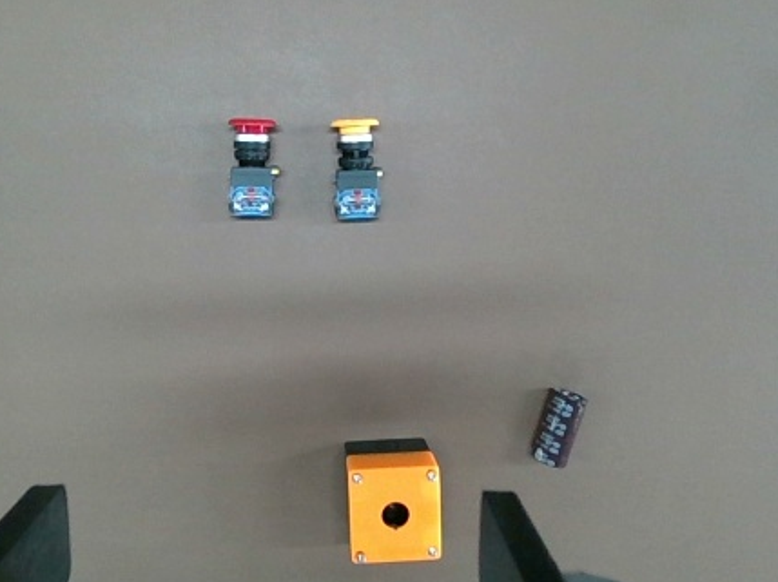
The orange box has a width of 0.07 m.
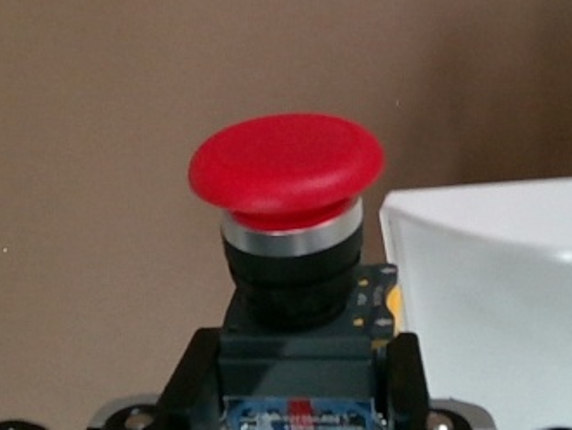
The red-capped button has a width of 0.04 m.
